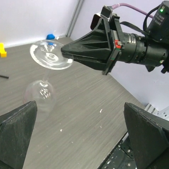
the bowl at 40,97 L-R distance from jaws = Left: 76 millimeters.
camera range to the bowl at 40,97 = 290 millimeters.
